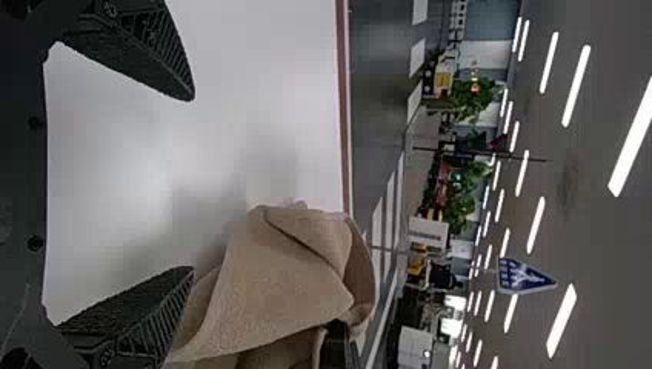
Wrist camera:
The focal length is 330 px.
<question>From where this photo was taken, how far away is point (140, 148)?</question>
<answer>27 centimetres</answer>
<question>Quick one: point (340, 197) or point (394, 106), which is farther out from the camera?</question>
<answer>point (394, 106)</answer>
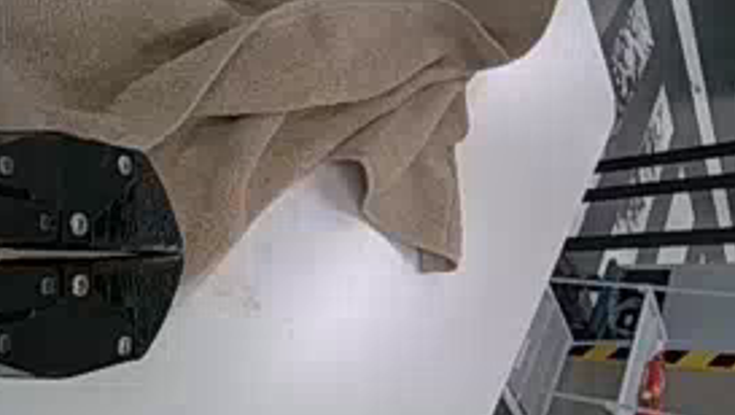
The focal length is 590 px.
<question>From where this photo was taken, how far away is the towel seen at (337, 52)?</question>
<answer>36 centimetres</answer>
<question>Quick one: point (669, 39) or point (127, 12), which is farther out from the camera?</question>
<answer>point (669, 39)</answer>
